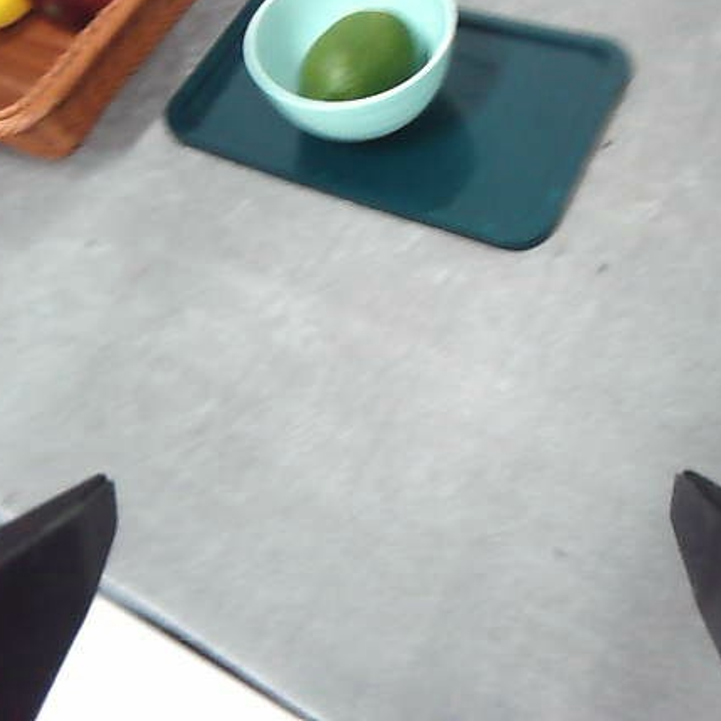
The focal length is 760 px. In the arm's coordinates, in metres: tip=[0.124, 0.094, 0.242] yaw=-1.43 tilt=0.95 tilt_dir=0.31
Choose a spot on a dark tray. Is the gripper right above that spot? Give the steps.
Dark tray: pixel (486, 167)
Spot straight below the gripper: (514, 678)
Error right in the image ≈ 0.006 m (measured in the arm's xy plane; from this camera angle, the point appears left of the landing spot)
Error up in the image ≈ 0.269 m
Image right, in the arm's axes = (cos(yaw), sin(yaw)) = (cos(-1.43), sin(-1.43)) = (0.140, -0.990)
Image up, in the arm's axes = (-sin(yaw), cos(yaw)) = (0.990, 0.140)
Move = error right × image right + error up × image up = 0.006 × (0.140, -0.990) + 0.269 × (0.990, 0.140) = (0.267, 0.032) m
Target = tip + move = (0.124, 0.094) + (0.267, 0.032) = (0.391, 0.126) m
Length of the move = √(0.267² + 0.032²) = 0.269 m
Lined up (within 0.02 m)? 0.269 ≥ 0.02, so no
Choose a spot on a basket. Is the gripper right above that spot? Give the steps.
Basket: pixel (37, 106)
Spot straight below the gripper: (514, 678)
Error right in the image ≈ -0.241 m
Error up in the image ≈ 0.291 m
Image right, in the arm's axes = (cos(yaw), sin(yaw)) = (cos(-1.43), sin(-1.43)) = (0.140, -0.990)
Image up, in the arm's axes = (-sin(yaw), cos(yaw)) = (0.990, 0.140)
Move = error right × image right + error up × image up = -0.241 × (0.140, -0.990) + 0.291 × (0.990, 0.140) = (0.254, 0.279) m
Target = tip + move = (0.124, 0.094) + (0.254, 0.279) = (0.378, 0.373) m
Length of the move = √(0.254² + 0.279²) = 0.377 m
Lined up (within 0.02 m)? 0.377 ≥ 0.02, so no
